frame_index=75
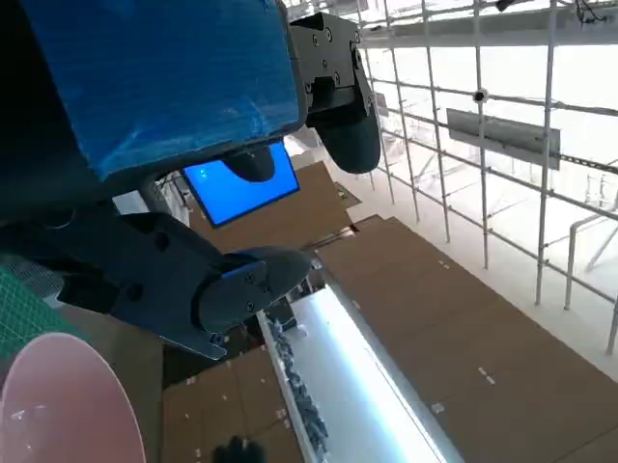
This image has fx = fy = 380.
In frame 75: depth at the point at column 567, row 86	8.4 ft
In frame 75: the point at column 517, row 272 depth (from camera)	11.2 ft
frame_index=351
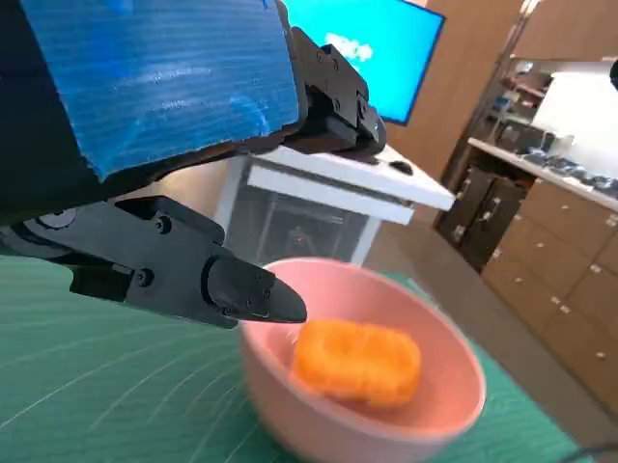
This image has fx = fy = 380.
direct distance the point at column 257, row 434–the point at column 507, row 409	1.0 ft
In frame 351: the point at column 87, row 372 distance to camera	0.9 ft
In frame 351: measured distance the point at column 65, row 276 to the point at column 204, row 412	0.7 ft
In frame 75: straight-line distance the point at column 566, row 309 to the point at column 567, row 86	5.5 ft
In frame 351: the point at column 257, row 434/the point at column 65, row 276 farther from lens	the point at column 65, row 276
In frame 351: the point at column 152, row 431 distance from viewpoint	0.9 ft
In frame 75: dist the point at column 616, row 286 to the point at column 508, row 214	3.3 ft
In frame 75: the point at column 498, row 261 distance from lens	11.7 ft
